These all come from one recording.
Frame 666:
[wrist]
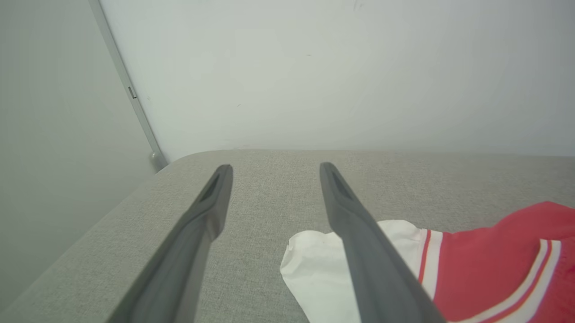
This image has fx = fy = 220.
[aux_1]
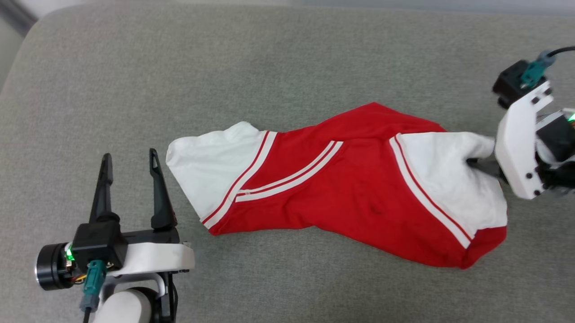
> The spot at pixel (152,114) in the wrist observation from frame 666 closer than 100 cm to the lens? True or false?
True
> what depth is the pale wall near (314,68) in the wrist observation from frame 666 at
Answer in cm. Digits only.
54.1
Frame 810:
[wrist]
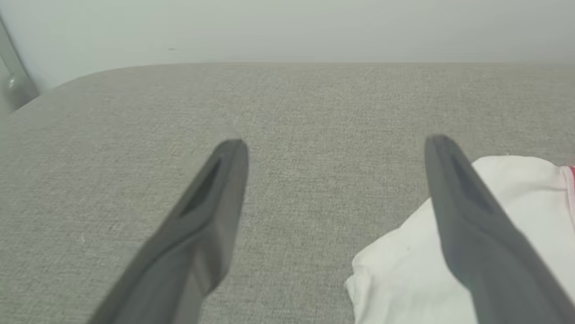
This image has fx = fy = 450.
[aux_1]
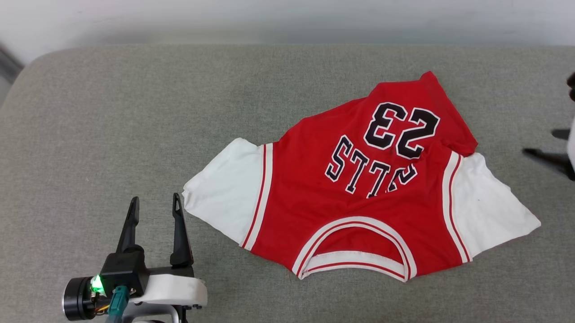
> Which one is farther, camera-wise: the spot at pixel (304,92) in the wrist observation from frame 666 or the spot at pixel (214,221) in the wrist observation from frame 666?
spot at pixel (304,92) in the wrist observation from frame 666
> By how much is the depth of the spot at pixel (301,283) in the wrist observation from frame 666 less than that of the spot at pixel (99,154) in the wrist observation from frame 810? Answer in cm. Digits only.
15.9
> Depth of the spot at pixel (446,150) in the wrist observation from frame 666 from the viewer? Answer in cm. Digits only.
56.5
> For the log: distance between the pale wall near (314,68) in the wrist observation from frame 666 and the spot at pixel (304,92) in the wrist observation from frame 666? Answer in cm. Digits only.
6.3
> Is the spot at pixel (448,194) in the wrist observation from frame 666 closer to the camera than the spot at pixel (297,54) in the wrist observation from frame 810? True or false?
True
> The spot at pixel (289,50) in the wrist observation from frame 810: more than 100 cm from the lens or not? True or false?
False
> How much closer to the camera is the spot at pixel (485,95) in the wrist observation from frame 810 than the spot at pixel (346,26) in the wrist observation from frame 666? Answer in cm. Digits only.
13.0
